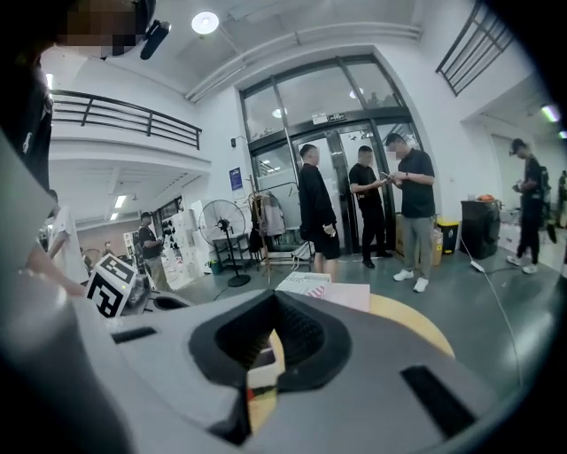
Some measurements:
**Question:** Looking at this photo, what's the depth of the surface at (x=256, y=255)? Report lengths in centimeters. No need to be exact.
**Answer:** 263

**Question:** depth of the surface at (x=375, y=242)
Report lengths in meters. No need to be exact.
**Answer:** 2.12

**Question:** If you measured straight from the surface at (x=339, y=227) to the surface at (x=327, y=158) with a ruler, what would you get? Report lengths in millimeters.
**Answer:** 1302

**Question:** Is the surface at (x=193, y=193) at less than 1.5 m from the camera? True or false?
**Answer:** False.

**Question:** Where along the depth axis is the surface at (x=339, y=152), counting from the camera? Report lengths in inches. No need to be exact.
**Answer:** 83

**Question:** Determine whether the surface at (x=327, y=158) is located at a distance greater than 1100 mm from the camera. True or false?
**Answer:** True.

